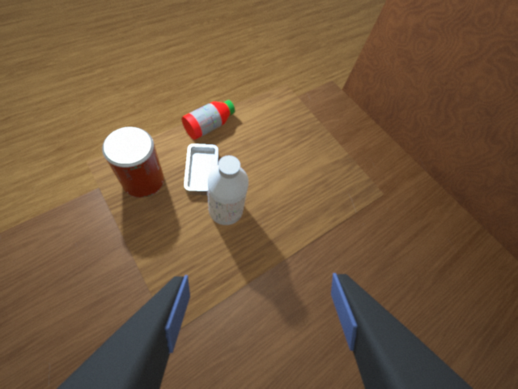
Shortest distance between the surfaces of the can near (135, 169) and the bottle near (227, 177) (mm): 93 mm
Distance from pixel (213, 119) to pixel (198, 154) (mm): 74 mm
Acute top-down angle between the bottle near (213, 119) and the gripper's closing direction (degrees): 39 degrees
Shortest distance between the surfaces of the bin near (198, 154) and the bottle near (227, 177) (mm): 5 mm
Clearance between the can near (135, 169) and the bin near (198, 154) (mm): 40 mm
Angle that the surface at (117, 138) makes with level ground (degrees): 0 degrees
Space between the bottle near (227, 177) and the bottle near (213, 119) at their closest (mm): 123 mm
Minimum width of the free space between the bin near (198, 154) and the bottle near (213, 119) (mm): 14 mm
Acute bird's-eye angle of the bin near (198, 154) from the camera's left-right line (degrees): 88 degrees
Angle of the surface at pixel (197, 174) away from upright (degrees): 90 degrees
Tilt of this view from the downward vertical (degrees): 28 degrees
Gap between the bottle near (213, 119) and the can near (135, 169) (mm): 90 mm
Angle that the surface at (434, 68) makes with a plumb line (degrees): 0 degrees
